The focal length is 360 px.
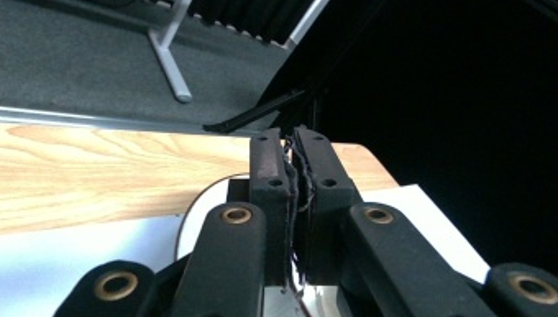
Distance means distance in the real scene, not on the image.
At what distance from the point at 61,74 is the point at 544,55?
143.1 centimetres

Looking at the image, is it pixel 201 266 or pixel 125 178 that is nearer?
pixel 201 266

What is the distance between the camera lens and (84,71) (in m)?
1.250

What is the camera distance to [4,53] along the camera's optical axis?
108.6 cm

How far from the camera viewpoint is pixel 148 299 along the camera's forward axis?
0.173ft

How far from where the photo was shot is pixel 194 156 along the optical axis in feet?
1.031

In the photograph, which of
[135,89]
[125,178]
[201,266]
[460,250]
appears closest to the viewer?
[201,266]

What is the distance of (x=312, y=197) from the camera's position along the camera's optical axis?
83 millimetres

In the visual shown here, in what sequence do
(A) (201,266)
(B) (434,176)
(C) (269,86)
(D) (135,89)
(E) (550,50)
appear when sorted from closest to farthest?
(A) (201,266) → (E) (550,50) → (B) (434,176) → (D) (135,89) → (C) (269,86)

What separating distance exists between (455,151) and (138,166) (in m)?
0.974

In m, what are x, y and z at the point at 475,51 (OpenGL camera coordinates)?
(0.548, 0.301, -1.030)

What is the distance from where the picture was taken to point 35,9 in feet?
4.367

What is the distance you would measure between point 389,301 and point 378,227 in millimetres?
16

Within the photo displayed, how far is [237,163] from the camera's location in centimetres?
34.4

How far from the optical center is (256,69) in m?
2.186

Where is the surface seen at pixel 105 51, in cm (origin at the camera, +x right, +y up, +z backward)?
(-71.7, 44.1, -140.7)

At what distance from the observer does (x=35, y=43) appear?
1.200 meters

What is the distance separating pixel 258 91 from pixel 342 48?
74.3cm

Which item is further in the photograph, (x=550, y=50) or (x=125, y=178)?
(x=550, y=50)

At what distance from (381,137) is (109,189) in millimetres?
1093

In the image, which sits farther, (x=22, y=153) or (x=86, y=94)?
(x=86, y=94)

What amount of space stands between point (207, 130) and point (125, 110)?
0.329 meters

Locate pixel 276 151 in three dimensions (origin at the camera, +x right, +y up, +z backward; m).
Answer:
(-0.001, 0.002, -0.100)
